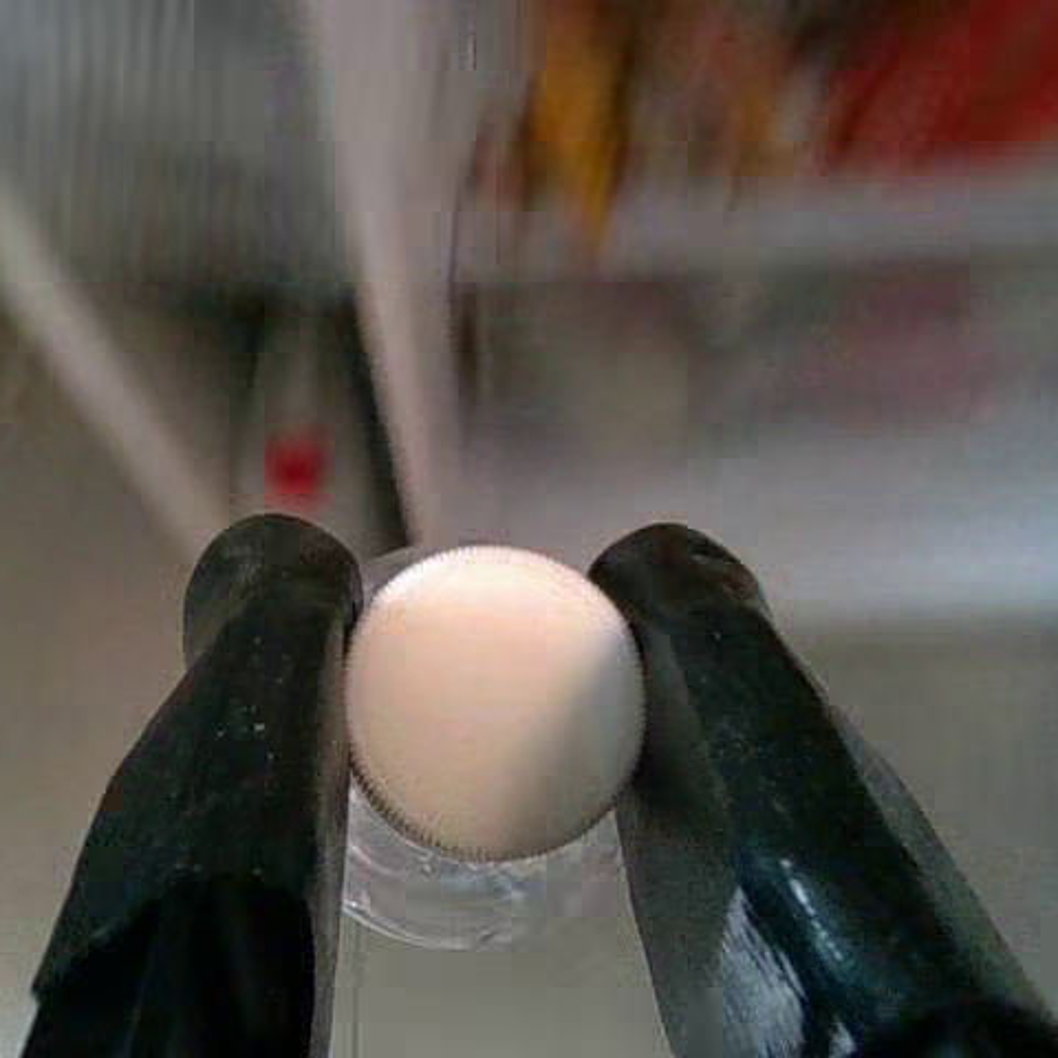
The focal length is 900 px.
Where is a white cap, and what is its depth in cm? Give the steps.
Location: (497, 699)
Edge pixels: (494, 547), (494, 858)
Size in the image = 858 − 547 = 311 px
True size ≈ 2.8 cm
Depth = focal length × true size / size in the image = 900 × 2.8 / 311 = 8.1 cm
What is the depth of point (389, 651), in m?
0.083
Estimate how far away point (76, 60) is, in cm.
24.5
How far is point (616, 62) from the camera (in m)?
0.452
